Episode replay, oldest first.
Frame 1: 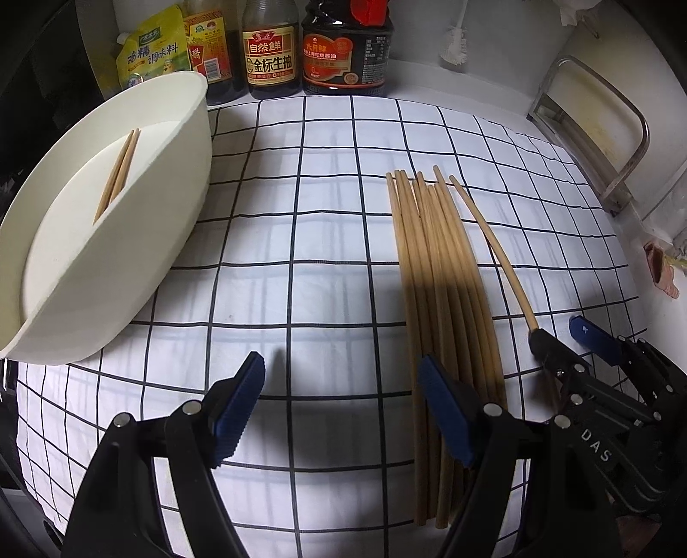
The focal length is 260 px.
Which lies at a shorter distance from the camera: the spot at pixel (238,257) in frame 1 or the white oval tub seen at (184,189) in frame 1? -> white oval tub seen at (184,189) in frame 1
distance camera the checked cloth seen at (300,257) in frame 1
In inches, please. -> 6.2
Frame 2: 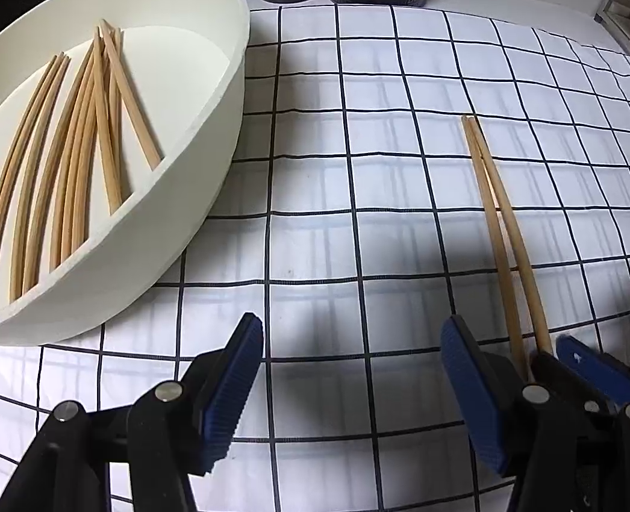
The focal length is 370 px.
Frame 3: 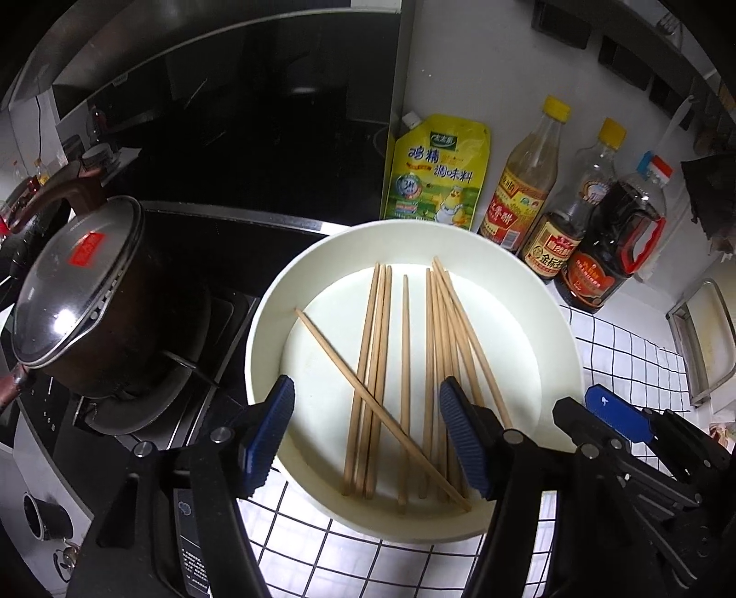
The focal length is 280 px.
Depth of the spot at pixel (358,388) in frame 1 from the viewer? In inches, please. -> 5.1
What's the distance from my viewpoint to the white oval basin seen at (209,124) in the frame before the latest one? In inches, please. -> 5.1
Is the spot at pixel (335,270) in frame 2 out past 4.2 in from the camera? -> yes
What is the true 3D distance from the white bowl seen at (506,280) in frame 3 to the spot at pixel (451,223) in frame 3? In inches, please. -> 5.0
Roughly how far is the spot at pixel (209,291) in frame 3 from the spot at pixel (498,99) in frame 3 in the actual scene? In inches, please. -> 15.8
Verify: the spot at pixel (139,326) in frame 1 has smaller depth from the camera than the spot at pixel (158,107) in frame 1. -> yes
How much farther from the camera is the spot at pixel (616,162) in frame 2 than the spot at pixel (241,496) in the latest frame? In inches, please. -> 6.1
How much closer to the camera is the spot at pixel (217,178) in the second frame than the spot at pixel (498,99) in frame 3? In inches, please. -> 2.8
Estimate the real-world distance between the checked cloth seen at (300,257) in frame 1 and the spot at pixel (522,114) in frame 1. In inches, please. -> 18.5
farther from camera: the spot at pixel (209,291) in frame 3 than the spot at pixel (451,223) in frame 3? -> no
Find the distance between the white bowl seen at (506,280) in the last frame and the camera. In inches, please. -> 11.1
